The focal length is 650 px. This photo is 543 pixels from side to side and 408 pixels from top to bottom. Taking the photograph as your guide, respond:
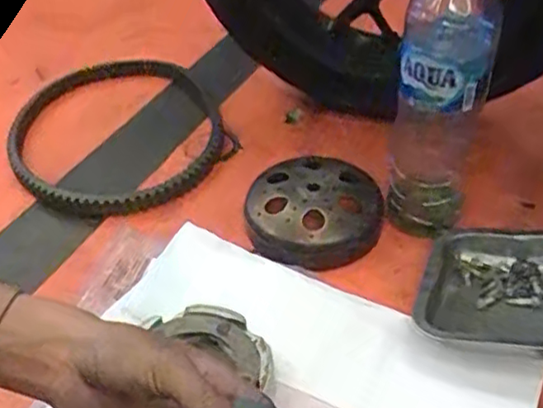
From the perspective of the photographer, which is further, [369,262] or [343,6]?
[343,6]

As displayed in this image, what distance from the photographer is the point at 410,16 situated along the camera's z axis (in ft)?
2.023

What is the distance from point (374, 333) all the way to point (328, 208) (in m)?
0.164

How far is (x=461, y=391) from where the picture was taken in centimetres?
56.5

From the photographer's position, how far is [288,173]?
768 mm

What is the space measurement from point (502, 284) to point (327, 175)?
23.3 cm

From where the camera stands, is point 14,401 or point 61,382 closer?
point 61,382

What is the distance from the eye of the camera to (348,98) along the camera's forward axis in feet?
3.108

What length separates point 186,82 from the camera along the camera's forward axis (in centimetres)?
101.7

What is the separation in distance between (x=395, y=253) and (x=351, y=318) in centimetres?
13.4

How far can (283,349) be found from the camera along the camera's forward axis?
2.086 feet

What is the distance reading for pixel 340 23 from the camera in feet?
3.243

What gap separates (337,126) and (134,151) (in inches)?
14.67

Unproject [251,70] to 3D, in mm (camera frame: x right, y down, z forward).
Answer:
(-32, -209, 1021)

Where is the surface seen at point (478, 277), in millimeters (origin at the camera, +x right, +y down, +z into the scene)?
(218, 77, 677)

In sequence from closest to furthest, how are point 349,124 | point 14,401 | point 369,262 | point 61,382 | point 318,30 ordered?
point 61,382 → point 14,401 → point 369,262 → point 349,124 → point 318,30

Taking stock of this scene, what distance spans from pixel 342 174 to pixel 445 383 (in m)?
0.295

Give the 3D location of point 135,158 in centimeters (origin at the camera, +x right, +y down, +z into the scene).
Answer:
(-22.9, -7.7, 110.1)

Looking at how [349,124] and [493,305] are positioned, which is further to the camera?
[349,124]

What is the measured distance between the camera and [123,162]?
1112 millimetres

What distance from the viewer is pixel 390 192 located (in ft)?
2.497

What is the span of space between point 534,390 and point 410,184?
0.268 m

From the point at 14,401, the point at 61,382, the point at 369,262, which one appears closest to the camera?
the point at 61,382
